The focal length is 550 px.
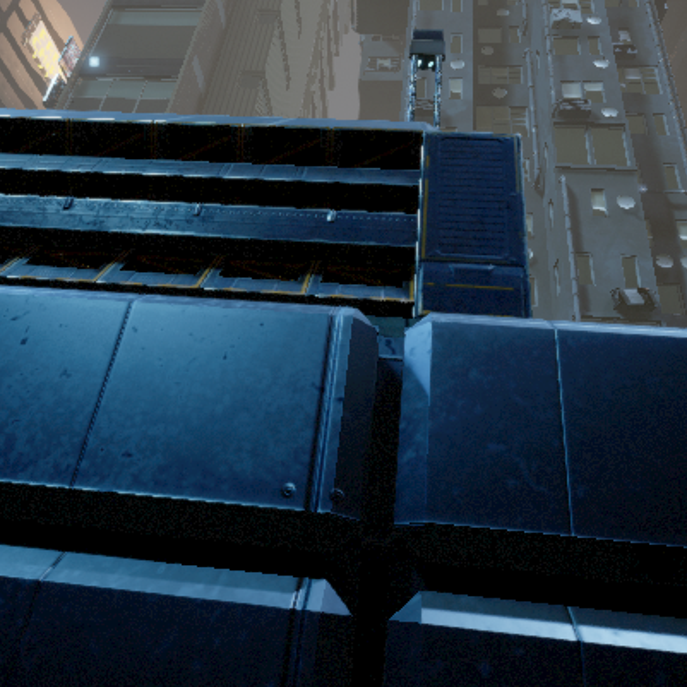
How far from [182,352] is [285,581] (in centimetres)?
83

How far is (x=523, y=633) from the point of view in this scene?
4.76 feet

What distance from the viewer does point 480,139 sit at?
2897 millimetres

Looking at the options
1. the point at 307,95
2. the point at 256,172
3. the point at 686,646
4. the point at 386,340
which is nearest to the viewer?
the point at 686,646

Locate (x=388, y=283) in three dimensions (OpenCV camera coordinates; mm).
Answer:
(229, -308, 2822)

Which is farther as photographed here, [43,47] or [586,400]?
[43,47]

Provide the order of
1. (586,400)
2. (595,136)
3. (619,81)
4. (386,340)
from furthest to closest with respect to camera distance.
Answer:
1. (619,81)
2. (595,136)
3. (386,340)
4. (586,400)

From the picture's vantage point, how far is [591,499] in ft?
5.25

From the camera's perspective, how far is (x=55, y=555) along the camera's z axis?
1.67 m

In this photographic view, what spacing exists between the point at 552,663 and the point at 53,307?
1962 millimetres

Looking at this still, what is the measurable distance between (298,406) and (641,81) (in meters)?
29.9

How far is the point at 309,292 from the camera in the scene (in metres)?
2.51

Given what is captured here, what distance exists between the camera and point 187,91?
96.1ft

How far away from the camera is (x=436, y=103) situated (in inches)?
269

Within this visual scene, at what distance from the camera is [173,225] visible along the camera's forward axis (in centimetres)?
274

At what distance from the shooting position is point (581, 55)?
2389 cm

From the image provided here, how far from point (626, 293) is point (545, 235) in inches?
181

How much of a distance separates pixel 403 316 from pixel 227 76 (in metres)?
35.0

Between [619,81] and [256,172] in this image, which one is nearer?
[256,172]

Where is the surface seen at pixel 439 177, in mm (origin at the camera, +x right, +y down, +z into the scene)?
(487, -843, 2790)

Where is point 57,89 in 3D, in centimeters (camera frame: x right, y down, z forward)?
(-1449, -1284, 2793)

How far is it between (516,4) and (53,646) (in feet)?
111

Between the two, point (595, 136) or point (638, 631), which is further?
point (595, 136)
